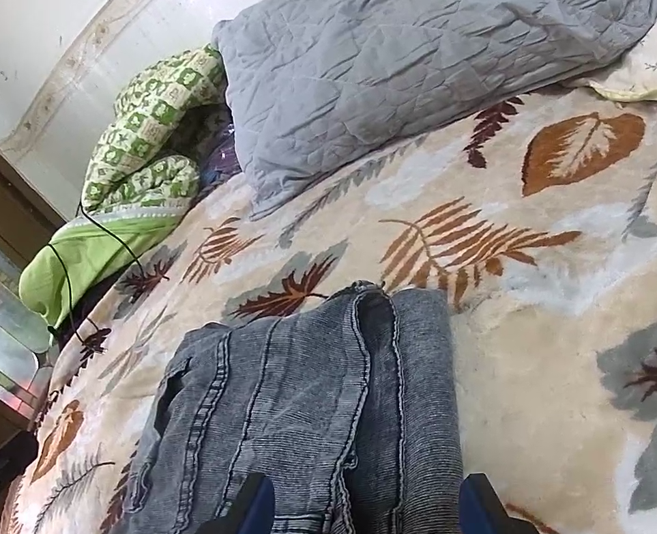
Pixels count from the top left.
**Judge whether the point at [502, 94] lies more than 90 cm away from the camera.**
no

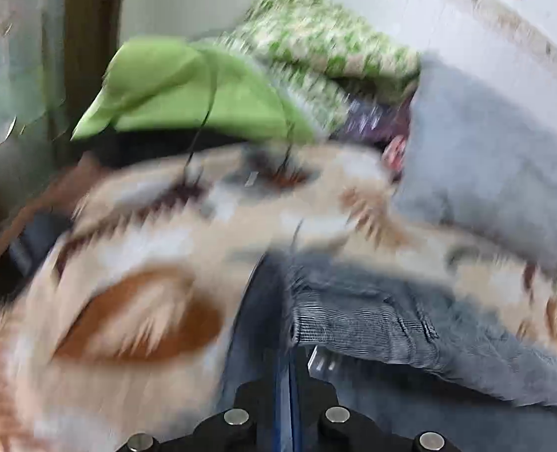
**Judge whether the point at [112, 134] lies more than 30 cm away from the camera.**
yes

